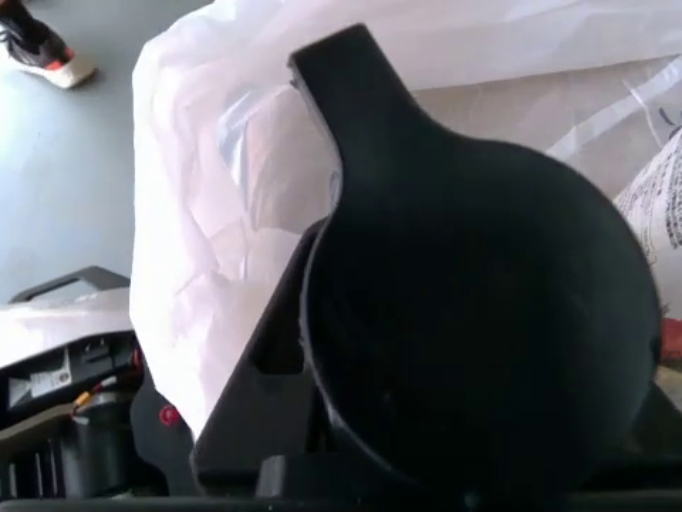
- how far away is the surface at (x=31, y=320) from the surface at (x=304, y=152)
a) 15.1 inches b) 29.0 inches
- b
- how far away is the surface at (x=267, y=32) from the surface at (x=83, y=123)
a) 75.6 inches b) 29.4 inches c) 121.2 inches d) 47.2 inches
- d
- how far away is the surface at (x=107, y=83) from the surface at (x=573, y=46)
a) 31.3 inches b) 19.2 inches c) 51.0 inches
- c
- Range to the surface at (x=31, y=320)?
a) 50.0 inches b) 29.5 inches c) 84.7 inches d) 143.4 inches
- b
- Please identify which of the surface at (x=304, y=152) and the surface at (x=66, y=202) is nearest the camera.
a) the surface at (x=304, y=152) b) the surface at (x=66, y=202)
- a
